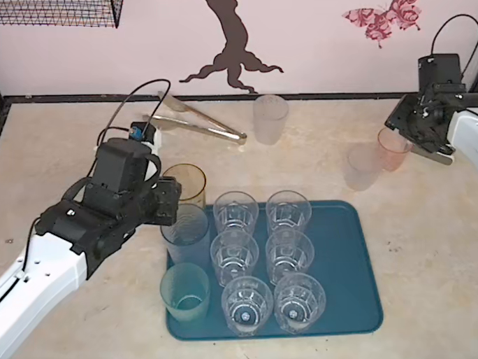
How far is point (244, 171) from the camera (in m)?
1.106
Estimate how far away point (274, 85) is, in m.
1.250
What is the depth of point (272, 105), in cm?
112.7
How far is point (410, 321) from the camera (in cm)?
88.7
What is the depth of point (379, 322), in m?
0.883
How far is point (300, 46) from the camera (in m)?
1.188
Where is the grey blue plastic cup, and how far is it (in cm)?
(184, 243), 92.6 cm
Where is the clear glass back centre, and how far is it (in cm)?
(299, 300), 89.8 cm
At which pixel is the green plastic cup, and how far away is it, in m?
(184, 287), 0.868 m
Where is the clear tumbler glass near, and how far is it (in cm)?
(286, 252), 94.2 cm
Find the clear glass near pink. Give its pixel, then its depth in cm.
(236, 211), 100.8 cm
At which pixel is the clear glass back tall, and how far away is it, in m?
(270, 111), 1.123 m
